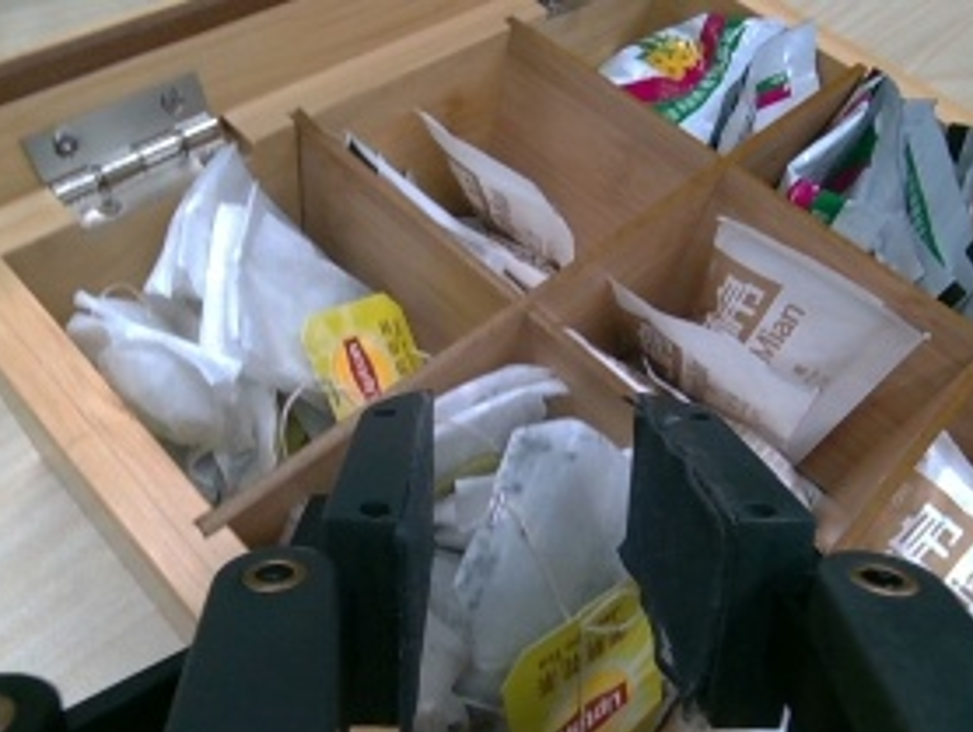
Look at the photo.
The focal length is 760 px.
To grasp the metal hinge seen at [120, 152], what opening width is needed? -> 0.019 meters
